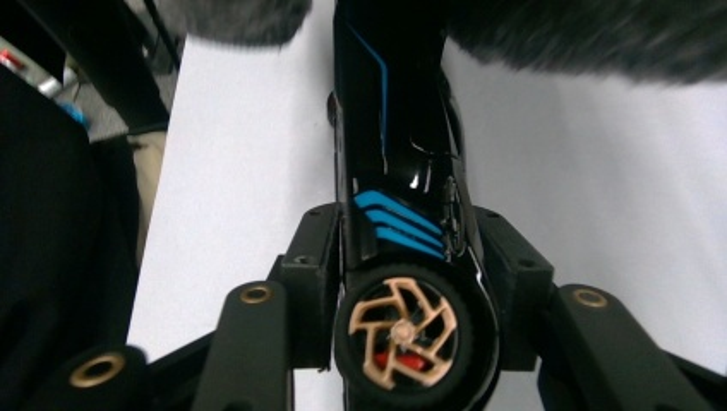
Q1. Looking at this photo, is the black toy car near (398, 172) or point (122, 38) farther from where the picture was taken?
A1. Point (122, 38)

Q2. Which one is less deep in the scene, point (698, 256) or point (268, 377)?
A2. Point (268, 377)

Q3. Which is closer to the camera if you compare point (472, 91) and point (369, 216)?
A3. Point (369, 216)

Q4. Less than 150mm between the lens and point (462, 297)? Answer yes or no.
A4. Yes

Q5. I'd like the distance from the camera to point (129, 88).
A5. 404mm

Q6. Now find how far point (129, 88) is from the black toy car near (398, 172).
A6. 431mm

